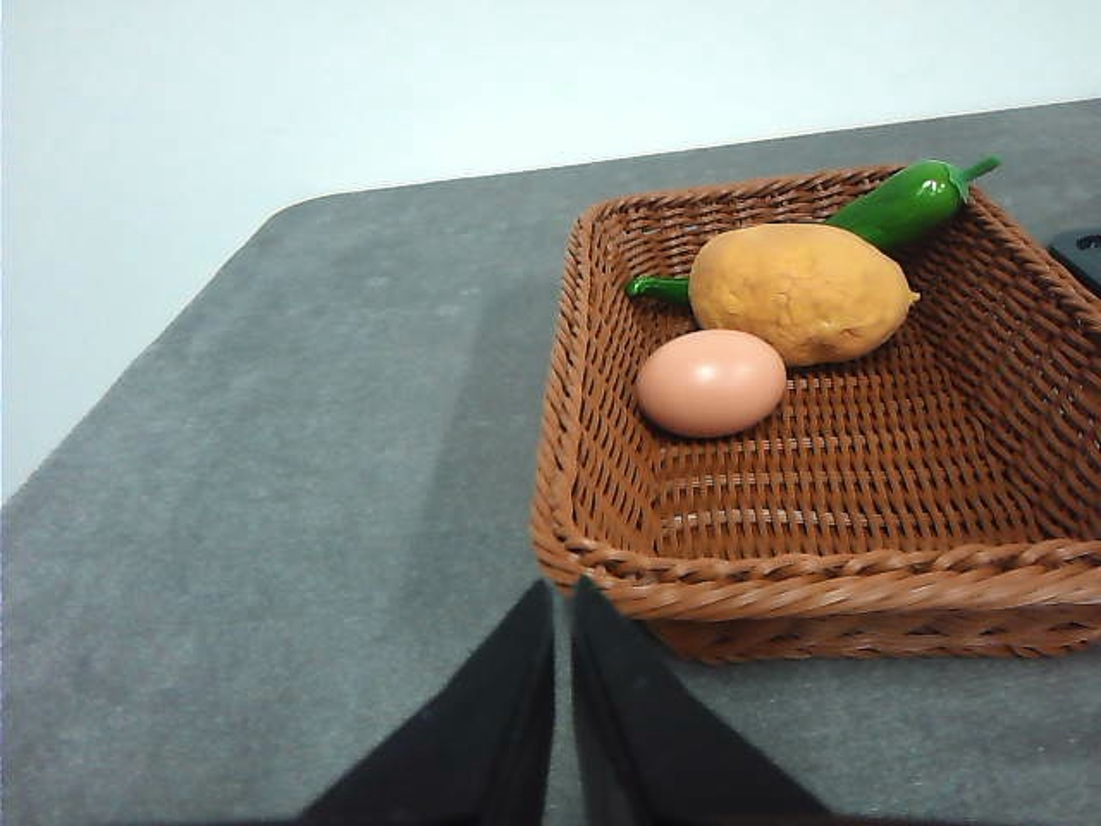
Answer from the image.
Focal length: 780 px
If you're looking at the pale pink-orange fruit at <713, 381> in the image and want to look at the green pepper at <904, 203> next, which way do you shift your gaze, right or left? right
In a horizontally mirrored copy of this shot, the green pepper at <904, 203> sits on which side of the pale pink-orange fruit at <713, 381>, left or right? left
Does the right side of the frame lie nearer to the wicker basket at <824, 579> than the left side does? yes
